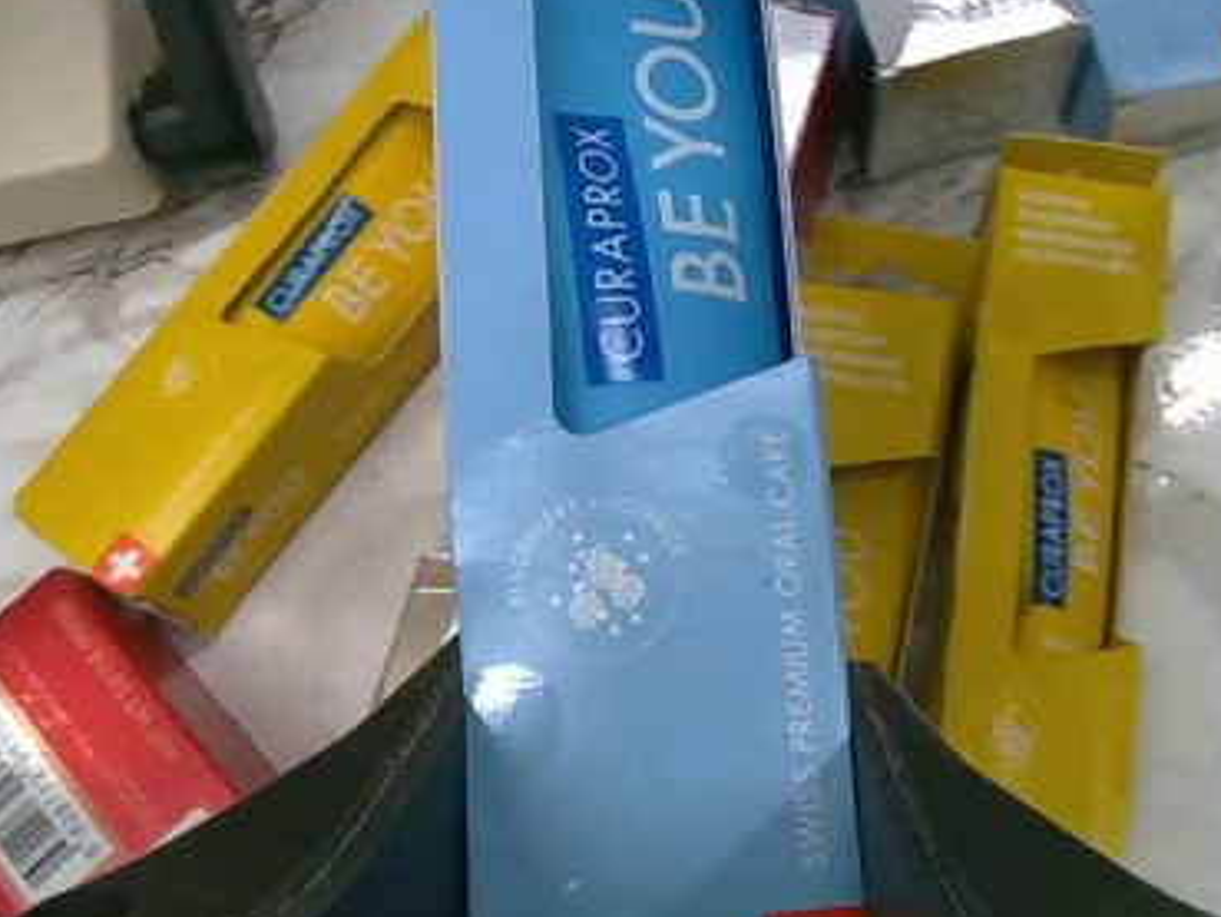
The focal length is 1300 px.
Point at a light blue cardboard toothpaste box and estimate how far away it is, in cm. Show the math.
Pixel: (666, 842)
Opposite edges: (448, 388), (812, 370)
Size in pixels = √((812 - 448)² + (388 - 370)²) = 364 px
Physical size ≈ 3.6 cm
Depth = focal length × physical size / size in pixels = 1300 × 3.6 / 364 = 12.9 cm
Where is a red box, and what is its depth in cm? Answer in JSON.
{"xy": [61, 743], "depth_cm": 23.7}
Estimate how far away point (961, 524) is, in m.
0.244
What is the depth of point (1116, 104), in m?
0.275
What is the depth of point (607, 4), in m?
0.141
